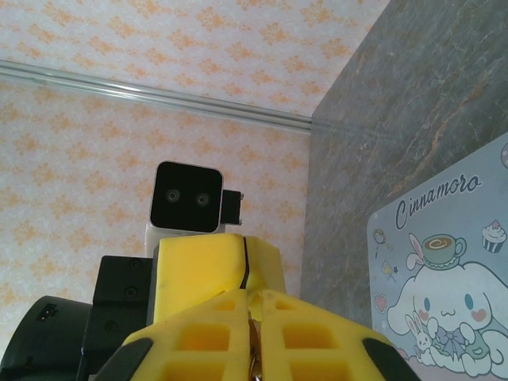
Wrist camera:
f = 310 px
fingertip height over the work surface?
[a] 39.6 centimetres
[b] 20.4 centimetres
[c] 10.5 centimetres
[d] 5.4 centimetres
[b]
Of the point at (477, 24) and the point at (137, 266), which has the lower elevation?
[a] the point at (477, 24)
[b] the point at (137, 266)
[a]
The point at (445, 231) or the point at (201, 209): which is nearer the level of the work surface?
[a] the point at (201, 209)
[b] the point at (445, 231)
[b]
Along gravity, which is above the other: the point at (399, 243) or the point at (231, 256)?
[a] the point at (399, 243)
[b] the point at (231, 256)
[b]
